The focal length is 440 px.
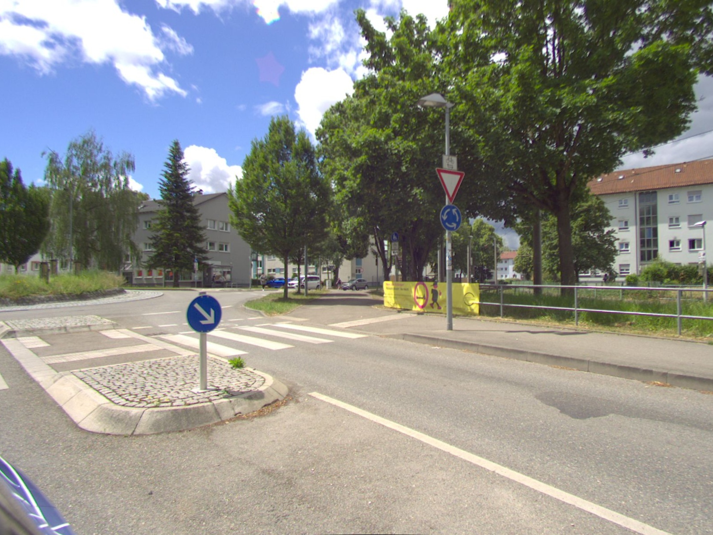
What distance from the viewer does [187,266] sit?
49.0 m

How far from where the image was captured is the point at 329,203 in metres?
24.1

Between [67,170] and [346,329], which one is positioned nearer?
[346,329]

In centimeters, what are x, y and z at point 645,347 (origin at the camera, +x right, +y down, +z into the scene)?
(470, 127, 700)

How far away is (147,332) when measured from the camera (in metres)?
11.8

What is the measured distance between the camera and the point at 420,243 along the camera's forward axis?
90.0 feet

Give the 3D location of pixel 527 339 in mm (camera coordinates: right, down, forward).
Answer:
(3242, 1319, 8281)

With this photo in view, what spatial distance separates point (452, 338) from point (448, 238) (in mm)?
20500

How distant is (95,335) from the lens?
36.5ft

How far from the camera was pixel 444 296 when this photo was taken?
12.8 metres

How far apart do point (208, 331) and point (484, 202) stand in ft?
38.7

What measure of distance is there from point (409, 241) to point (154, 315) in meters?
15.7

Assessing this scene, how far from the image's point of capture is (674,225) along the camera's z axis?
167 feet

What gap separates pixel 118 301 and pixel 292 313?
11890mm

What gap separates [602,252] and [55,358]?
1585 inches

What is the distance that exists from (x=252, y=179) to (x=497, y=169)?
1126 cm

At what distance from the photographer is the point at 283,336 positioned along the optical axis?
34.2 feet

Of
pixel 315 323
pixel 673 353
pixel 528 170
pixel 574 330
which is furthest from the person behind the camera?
pixel 528 170

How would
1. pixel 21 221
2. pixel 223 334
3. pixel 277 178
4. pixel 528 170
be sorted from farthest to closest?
pixel 21 221
pixel 277 178
pixel 528 170
pixel 223 334

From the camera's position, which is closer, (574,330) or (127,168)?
(574,330)

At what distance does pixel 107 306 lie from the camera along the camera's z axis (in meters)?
20.5

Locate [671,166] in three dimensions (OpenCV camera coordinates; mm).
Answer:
(40605, -12575, 55394)

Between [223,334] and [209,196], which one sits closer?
[223,334]
